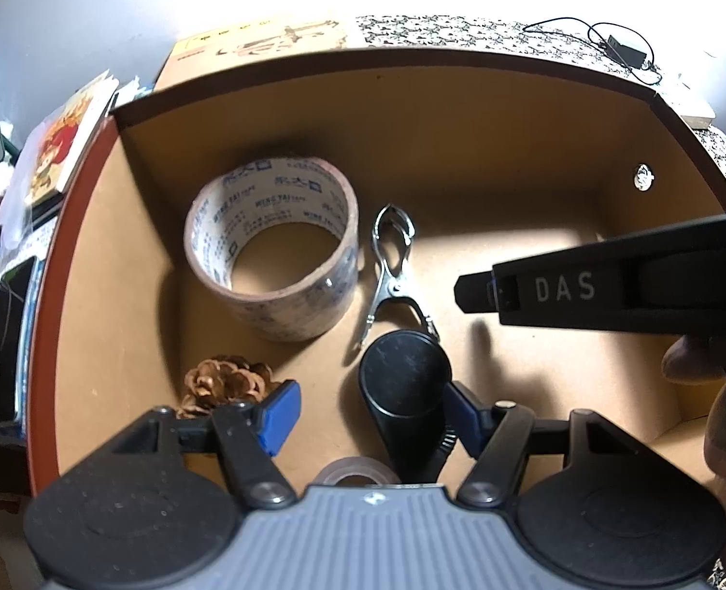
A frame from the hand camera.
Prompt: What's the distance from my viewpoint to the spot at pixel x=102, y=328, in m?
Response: It's 0.116 metres away.

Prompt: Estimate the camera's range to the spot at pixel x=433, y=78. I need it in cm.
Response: It's about 14.6 centimetres away.

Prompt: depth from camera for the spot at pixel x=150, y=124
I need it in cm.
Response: It's 13.1 centimetres away.

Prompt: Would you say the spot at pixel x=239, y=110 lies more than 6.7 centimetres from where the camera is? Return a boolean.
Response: True

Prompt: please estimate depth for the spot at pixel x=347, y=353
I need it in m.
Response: About 0.180 metres from the camera.

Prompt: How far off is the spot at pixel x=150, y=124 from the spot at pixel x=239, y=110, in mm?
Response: The distance is about 44 millimetres.

